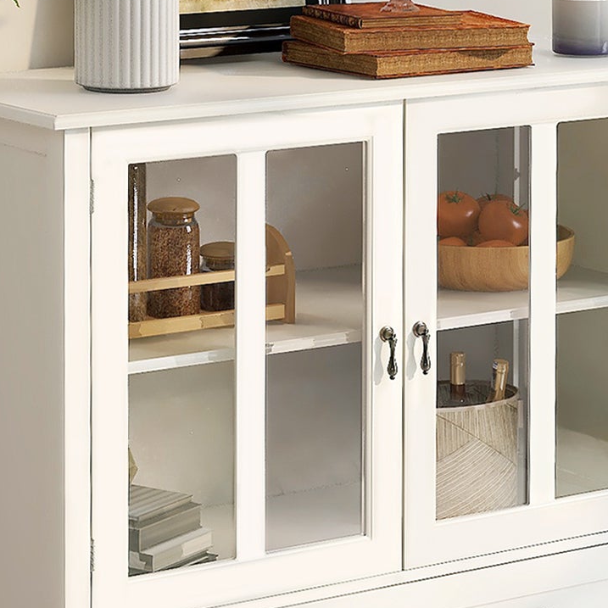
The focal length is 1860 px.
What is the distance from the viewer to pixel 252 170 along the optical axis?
2.47 metres

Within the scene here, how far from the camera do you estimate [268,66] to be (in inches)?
109

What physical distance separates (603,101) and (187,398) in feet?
2.61

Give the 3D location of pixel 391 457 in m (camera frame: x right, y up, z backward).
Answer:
(0.12, -0.22, -2.66)

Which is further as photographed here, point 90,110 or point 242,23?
point 242,23

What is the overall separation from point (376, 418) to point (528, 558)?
37 centimetres

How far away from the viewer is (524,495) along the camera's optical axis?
280 cm

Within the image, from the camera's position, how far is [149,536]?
2474 mm

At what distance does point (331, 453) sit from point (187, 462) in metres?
0.22

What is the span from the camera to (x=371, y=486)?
8.67 ft

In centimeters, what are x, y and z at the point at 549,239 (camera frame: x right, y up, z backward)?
(37, 10, -277)

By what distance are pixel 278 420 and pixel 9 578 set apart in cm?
43

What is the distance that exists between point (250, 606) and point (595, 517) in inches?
24.2

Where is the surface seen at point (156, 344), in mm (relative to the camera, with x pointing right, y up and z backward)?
(-194, -54, -2450)

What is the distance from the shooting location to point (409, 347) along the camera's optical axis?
2653 millimetres

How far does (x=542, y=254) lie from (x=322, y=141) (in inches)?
16.9

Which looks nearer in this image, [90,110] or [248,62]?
[90,110]

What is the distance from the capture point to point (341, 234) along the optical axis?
8.36 ft

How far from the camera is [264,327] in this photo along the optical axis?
2531 mm

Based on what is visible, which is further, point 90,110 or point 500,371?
point 500,371

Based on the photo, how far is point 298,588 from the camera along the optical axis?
8.51ft
